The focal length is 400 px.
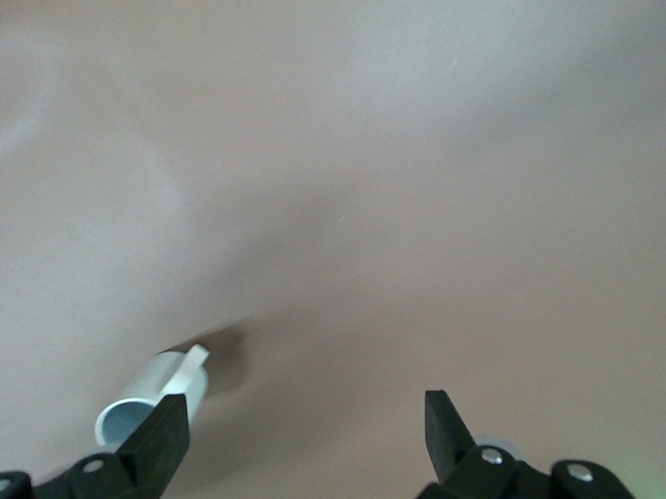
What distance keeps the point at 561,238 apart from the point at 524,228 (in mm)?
43

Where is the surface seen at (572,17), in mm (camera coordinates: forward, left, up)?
(375, -223, 220)

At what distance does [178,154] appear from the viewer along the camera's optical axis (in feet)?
1.359

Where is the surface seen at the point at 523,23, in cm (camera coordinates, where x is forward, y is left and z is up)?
(37.7, -17.8, 21.6)

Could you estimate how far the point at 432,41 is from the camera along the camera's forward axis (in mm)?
382

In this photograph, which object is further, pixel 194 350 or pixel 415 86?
pixel 194 350

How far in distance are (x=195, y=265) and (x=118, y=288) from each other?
0.095 meters

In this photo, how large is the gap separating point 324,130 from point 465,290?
0.235 meters

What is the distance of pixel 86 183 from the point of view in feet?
1.386

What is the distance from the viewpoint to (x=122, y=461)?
110 mm

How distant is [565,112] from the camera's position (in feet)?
1.310

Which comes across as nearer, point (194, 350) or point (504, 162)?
point (504, 162)

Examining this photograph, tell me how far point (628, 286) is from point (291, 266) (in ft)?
1.246

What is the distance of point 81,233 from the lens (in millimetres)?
437

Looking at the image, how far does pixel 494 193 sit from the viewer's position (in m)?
0.423

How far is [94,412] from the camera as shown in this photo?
1.646 ft

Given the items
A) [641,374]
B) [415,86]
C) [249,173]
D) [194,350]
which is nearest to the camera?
[415,86]

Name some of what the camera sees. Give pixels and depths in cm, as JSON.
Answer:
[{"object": "cup", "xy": [146, 400], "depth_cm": 37.3}]
